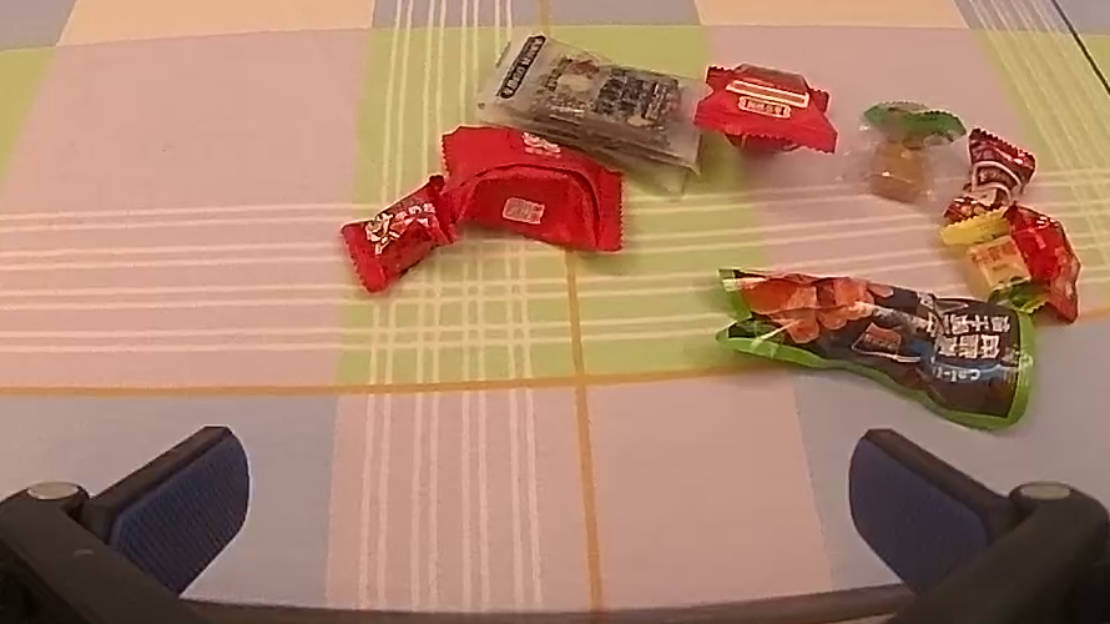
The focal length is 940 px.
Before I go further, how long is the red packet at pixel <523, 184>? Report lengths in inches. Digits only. 2.5
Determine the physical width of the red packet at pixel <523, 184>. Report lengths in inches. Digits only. 1.3
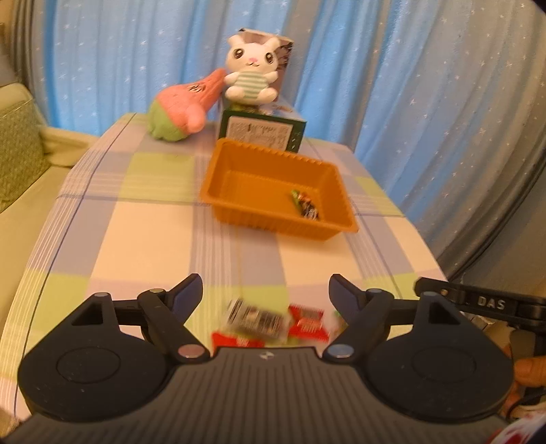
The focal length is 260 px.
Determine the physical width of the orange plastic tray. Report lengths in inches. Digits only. 10.6
